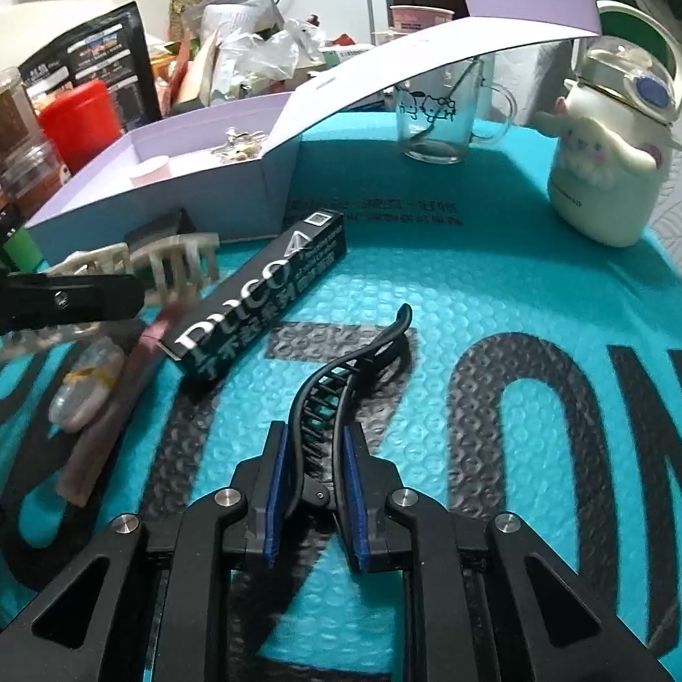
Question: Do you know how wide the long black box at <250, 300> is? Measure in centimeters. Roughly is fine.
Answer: 3 cm

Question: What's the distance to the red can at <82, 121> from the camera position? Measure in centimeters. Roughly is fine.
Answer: 26 cm

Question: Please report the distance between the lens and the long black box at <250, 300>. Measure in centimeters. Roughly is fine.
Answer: 15 cm

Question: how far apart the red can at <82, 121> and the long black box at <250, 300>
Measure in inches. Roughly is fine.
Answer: 14 in

